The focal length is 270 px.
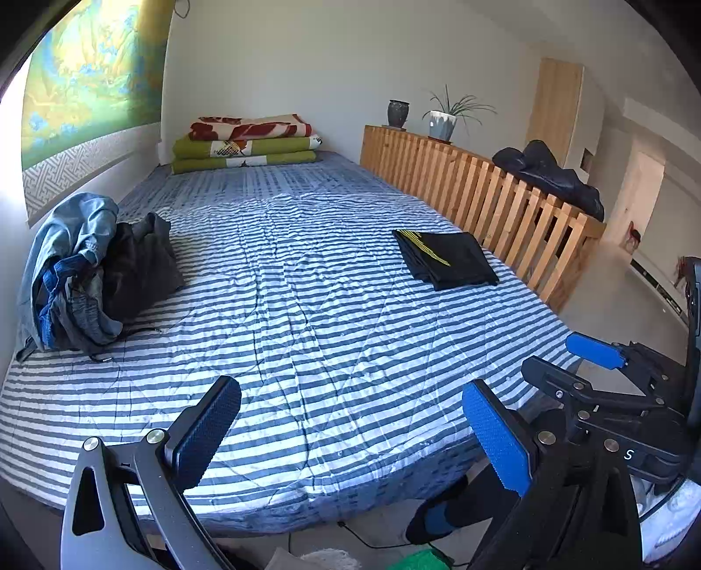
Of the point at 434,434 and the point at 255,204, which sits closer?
the point at 434,434

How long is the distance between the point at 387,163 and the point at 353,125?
86.0 cm

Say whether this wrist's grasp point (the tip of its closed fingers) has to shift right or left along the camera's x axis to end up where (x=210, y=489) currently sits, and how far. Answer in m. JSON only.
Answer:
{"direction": "left", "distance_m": 0.173}

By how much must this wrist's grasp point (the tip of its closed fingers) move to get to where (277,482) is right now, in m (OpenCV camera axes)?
(-0.088, 0.188, 0.154)

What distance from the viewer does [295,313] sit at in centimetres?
51.2

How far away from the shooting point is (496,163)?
0.743 meters

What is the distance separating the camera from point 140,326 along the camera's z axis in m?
0.431

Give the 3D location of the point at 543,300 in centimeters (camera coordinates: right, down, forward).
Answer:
(59.1, -0.9, 68.8)

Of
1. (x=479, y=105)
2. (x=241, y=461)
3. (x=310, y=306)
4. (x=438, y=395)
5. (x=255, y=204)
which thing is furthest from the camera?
(x=479, y=105)

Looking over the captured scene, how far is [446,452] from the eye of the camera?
34.6cm

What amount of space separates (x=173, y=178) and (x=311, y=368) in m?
1.497

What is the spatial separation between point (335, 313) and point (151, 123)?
1.754 metres

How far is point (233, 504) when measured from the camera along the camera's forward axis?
249 mm

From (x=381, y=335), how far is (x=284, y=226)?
1.540 feet

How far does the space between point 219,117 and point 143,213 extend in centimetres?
116.0

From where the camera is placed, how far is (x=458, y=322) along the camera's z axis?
0.543 meters

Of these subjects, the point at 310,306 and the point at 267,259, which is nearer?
the point at 310,306

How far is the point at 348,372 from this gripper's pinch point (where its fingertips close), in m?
0.305

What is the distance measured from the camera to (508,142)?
2408 mm

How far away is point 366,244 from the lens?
744mm

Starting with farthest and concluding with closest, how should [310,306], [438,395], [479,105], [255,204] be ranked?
[479,105]
[255,204]
[310,306]
[438,395]

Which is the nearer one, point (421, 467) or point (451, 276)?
point (421, 467)

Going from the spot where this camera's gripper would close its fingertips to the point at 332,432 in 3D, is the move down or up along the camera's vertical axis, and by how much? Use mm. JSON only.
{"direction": "down", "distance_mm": 142}

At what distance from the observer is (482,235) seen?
2.871 ft

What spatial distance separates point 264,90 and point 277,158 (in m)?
0.679

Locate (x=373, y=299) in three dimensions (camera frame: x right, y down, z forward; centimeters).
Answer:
(5.1, -0.7, 56.5)

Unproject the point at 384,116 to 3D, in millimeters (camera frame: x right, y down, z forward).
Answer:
(301, -1534, 1892)
